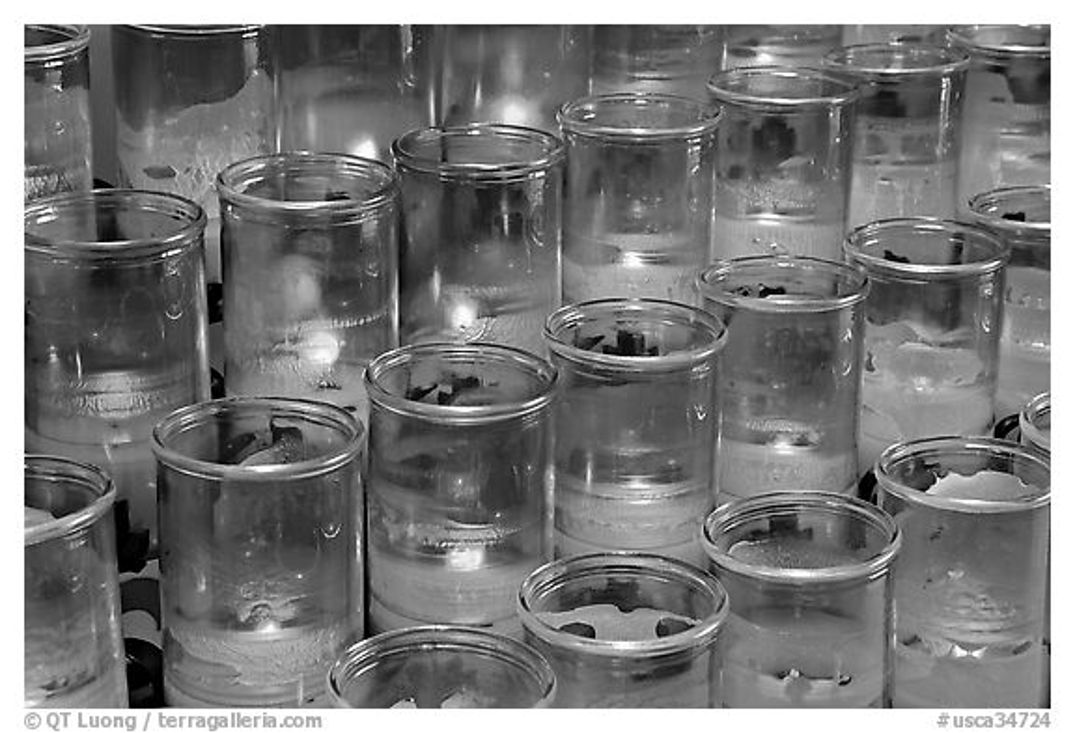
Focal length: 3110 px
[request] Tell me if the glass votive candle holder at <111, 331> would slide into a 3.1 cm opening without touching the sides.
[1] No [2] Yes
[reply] [1] No
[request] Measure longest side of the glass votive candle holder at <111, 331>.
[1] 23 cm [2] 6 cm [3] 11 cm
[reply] [3] 11 cm
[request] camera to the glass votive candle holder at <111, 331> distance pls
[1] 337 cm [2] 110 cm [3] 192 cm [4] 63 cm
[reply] [2] 110 cm
